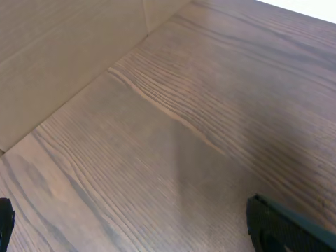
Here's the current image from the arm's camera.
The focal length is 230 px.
After a 0.2 meters push forward along its pointing axis, is the end effector still shy of the brown cardboard sheet at (2, 63)? Answer yes or no. yes
distance left right from fingers to the brown cardboard sheet at (2, 63)? Tell me briefly. Estimate: 0.20 meters to the left.
in my own camera frame should I move up or down so I'm pointing straight at the brown cardboard sheet at (2, 63)
Tell me briefly. Should be up.
